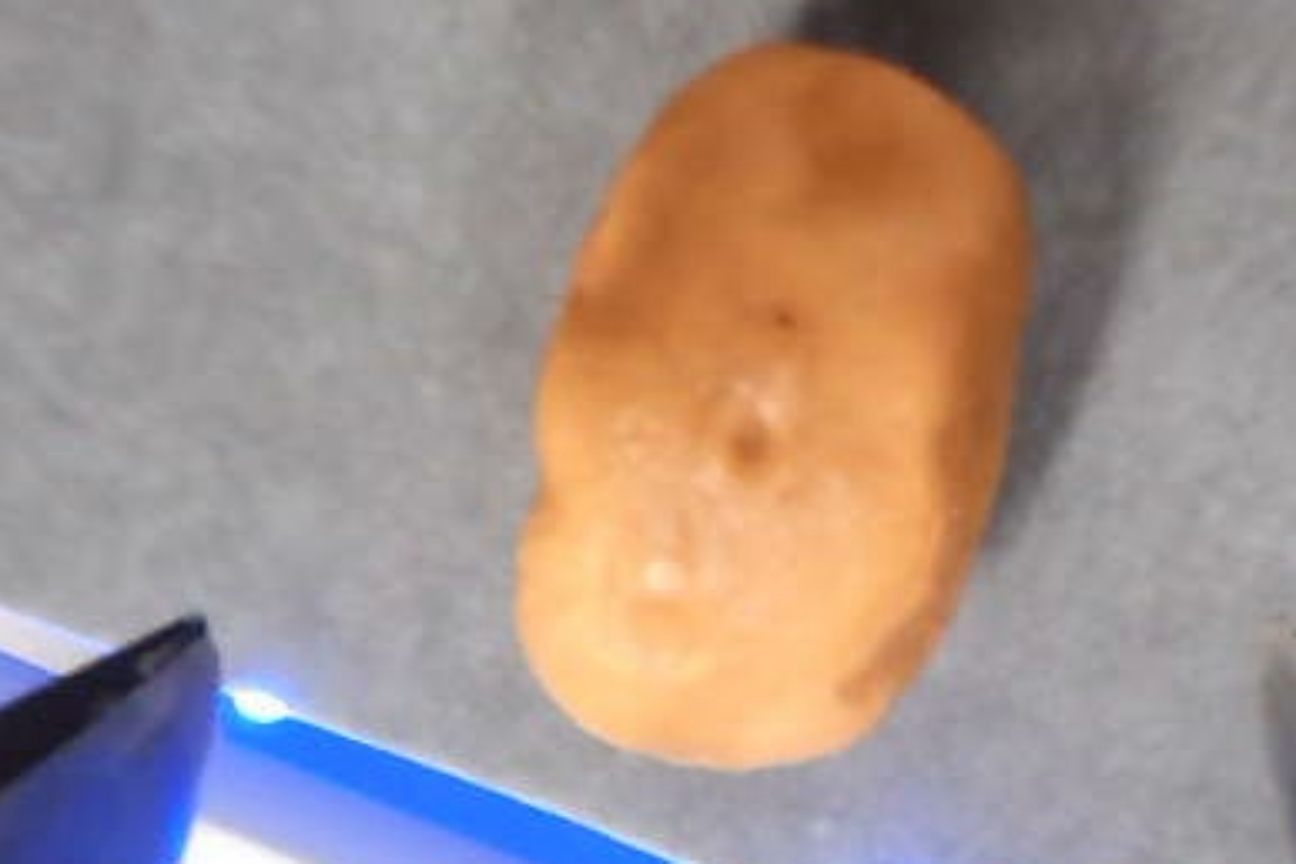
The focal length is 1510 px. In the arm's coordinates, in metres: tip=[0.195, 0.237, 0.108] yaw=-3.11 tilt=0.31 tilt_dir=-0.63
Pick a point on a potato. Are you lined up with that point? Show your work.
Potato: at (778, 413)
Going straight down, the gripper lands at: (871, 580)
Error right in the picture ≈ -0.010 m
Error up in the picture ≈ 0.018 m
Picture right, in the arm's axes = (cos(yaw), sin(yaw)) = (cos(-3.11), sin(-3.11)) = (-1.000, -0.032)
Picture up, in the arm's axes = (-sin(yaw), cos(yaw)) = (0.032, -1.000)
Move = error right × picture right + error up × picture up = -0.010 × (-1.000, -0.032) + 0.018 × (0.032, -1.000) = (0.011, -0.018) m
New position = tip + move = (0.195, 0.237) + (0.011, -0.018) = (0.206, 0.219) m
Length of the move = √(0.011² + (-0.018)²) = 0.021 m
Lined up (within 0.02 m)? 0.021 ≥ 0.02, so no
